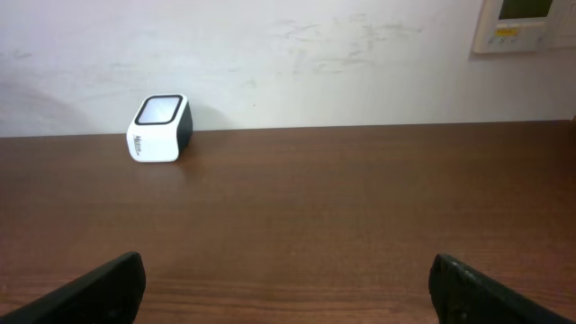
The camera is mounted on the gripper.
What distance is the wall control panel at [526, 26] from the camera at? 51.1 centimetres.
What distance is the spot at [322, 13] from the camera at? 52.8 centimetres.
What distance is the scanner at [160, 128] from the camera at? 50.3 centimetres.
What distance is the spot at [244, 124] from the camera at? 64.0 centimetres.
What distance is the spot at [499, 140] from the camera at? 53.5 centimetres.
